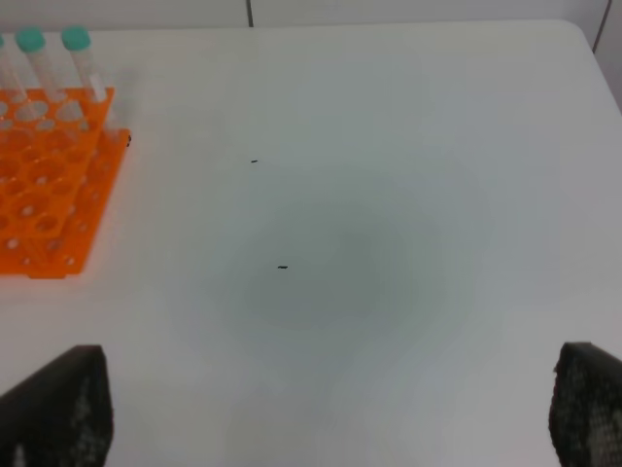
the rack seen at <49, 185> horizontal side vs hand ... left
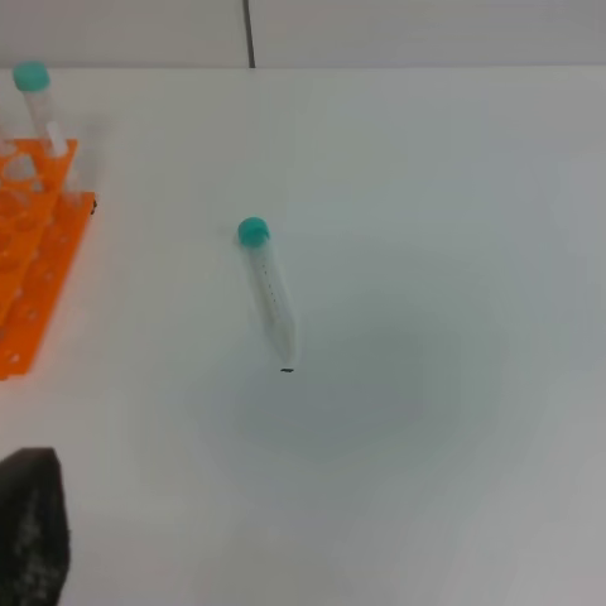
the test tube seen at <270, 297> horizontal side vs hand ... left
